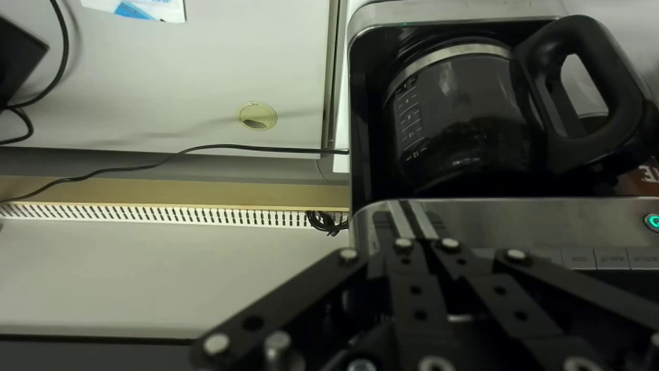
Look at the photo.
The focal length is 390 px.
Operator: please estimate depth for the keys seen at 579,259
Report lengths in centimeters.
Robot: I'd estimate 19.5 centimeters.
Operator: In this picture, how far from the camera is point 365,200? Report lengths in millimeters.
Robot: Point 365,200 sits about 305 millimeters away.
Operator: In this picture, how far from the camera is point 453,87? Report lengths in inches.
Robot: 12.2 inches.
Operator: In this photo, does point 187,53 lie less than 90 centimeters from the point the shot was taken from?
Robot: yep
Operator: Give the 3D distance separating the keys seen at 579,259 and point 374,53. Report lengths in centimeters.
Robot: Roughly 24.5 centimeters.
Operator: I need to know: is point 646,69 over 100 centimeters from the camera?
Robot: nope
